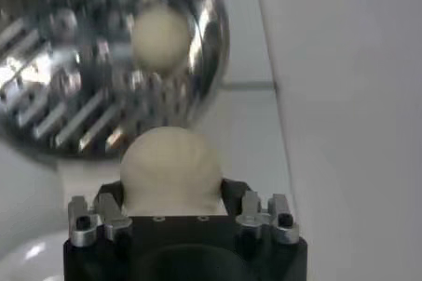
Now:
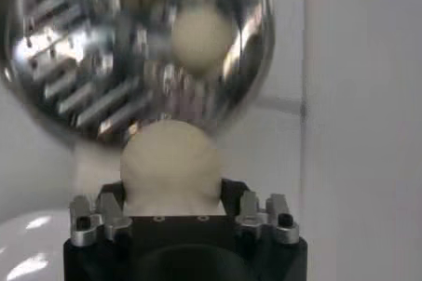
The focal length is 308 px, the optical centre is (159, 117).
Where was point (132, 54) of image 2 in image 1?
[98, 66]
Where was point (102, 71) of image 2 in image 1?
[70, 88]
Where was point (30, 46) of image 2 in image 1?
out of view
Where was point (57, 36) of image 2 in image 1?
[20, 64]
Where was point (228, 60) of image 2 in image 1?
[192, 51]
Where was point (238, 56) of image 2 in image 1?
[199, 46]
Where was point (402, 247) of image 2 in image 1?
[389, 197]
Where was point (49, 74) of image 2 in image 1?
[20, 102]
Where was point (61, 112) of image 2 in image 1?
[38, 136]
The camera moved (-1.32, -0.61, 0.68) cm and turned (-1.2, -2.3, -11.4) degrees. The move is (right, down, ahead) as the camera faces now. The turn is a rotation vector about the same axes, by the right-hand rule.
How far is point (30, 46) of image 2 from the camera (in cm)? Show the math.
Match in image 1: out of view, so can't triangulate
Estimated depth ≈ 34.7 cm
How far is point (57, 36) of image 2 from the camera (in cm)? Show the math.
Match in image 1: (20, 64)
Lens distortion: small
Without the rotation = (20, 64) rotated by (1.2, 2.3, 11.4) degrees = (48, 33)
Disparity in x = 48 - 57 = -9 px, too small to triangulate
Estimated depth ≈ 35.6 cm
